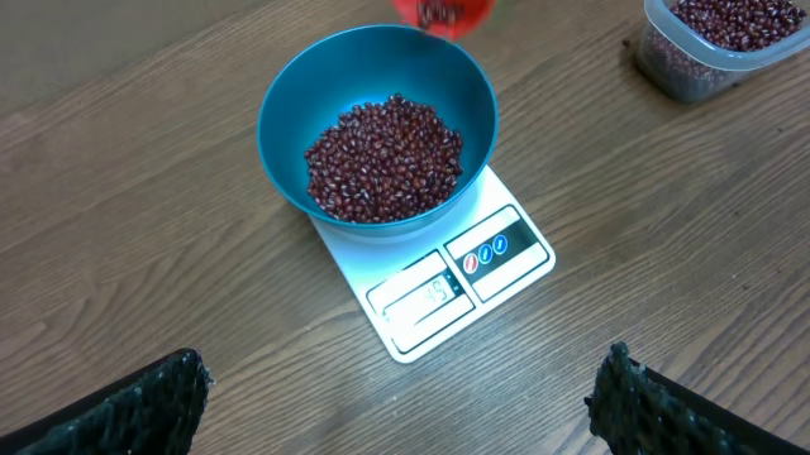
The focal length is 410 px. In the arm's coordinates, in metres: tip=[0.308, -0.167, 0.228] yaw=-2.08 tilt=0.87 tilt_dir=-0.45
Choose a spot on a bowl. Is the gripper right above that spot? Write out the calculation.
Bowl: at (289, 106)
Where the gripper would land: (422, 398)
Offset right in the picture ≈ -0.099 m
Offset up in the picture ≈ 0.204 m
Picture right, in the arm's axes = (cos(yaw), sin(yaw)) = (cos(-2.08), sin(-2.08)) = (-0.487, -0.873)
Picture up, in the arm's axes = (-sin(yaw), cos(yaw)) = (0.873, -0.487)
Move = offset right * picture right + offset up * picture up = -0.099 * (-0.487, -0.873) + 0.204 * (0.873, -0.487) = (0.226, -0.013) m
Goal = tip + move = (0.308, -0.167) + (0.226, -0.013) = (0.534, -0.180) m
Distance to move = sqrt(0.226^2 + (-0.013)^2) = 0.226 m
Lined up (within 0.02 m)? 0.226 >= 0.02, so no
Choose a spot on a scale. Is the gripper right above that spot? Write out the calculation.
Scale: at (513, 267)
Where the gripper would land: (422, 398)
Offset right in the picture ≈ 0.073 m
Offset up in the picture ≈ 0.098 m
Picture right, in the arm's axes = (cos(yaw), sin(yaw)) = (cos(-2.08), sin(-2.08)) = (-0.487, -0.873)
Picture up, in the arm's axes = (-sin(yaw), cos(yaw)) = (0.873, -0.487)
Move = offset right * picture right + offset up * picture up = 0.073 * (-0.487, -0.873) + 0.098 * (0.873, -0.487) = (0.050, -0.111) m
Goal = tip + move = (0.308, -0.167) + (0.050, -0.111) = (0.358, -0.278) m
Distance to move = sqrt(0.050^2 + (-0.111)^2) = 0.122 m
Lined up (within 0.02 m)? 0.122 >= 0.02, so no
